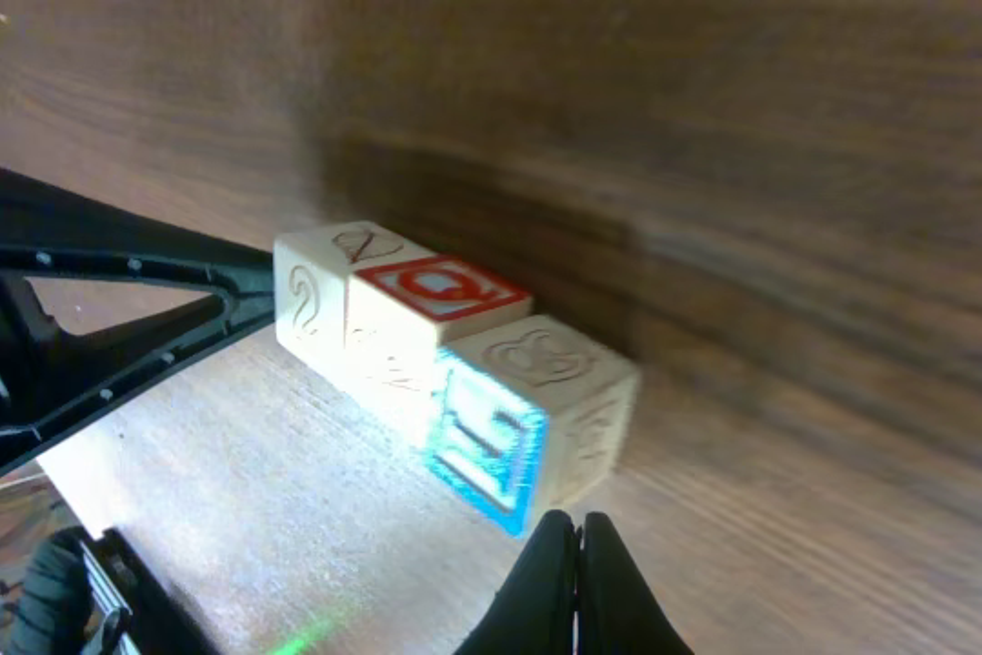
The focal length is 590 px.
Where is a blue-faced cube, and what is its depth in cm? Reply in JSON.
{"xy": [535, 397], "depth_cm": 10.5}
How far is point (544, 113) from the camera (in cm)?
12.5
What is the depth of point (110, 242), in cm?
13.0
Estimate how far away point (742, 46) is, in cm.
9.8
